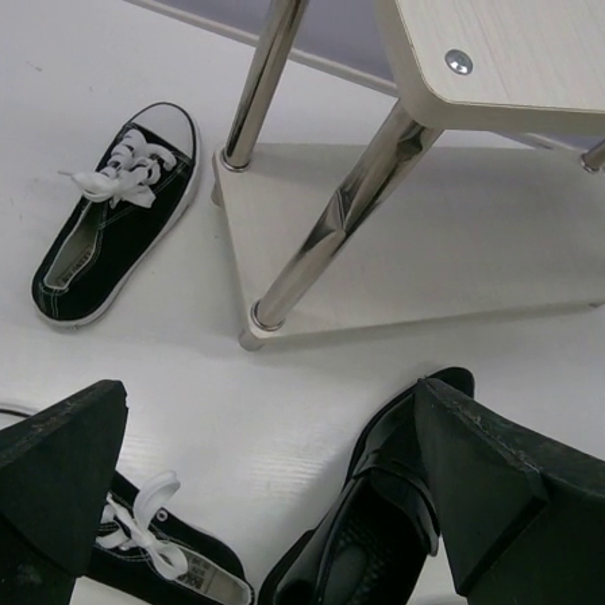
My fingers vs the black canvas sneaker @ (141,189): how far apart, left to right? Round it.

About 12cm left.

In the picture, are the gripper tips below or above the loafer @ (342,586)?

In the picture, the gripper tips are above the loafer @ (342,586).

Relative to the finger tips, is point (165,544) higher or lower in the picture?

In the picture, point (165,544) appears lower than the finger tips.

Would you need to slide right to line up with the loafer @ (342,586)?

yes

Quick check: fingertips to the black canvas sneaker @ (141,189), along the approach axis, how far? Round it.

Approx. 30cm.

